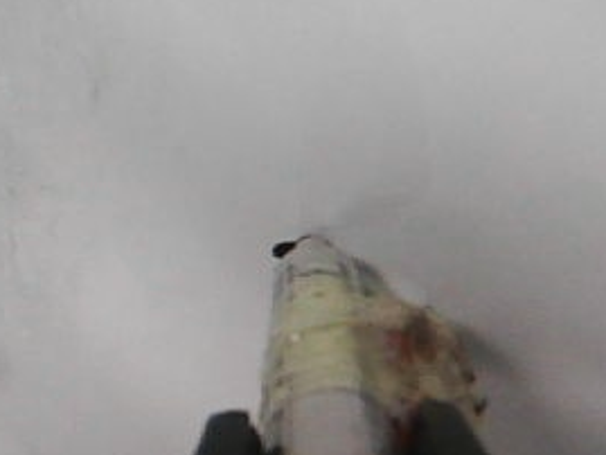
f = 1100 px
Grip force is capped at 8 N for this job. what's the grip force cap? 8 N
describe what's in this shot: A blurry close-up of a pale yellowish, clear-wrapped item with reddish-brown patches on its right side, between dark gripper tips against a plain whitish surface.
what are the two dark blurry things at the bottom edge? They look like the tips of the gripper's fingers.
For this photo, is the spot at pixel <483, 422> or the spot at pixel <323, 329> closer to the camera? The nearer one is the spot at pixel <323, 329>.
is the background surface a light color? Yes, it's a pale greyish white.
